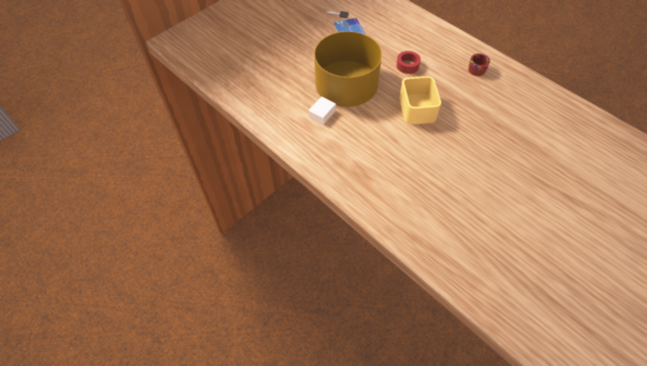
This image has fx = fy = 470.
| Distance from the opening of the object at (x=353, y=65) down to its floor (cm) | 7 |
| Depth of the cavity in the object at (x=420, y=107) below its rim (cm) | 4 |
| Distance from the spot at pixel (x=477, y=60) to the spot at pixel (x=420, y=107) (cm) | 21 |
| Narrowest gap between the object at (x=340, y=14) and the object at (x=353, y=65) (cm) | 14 |
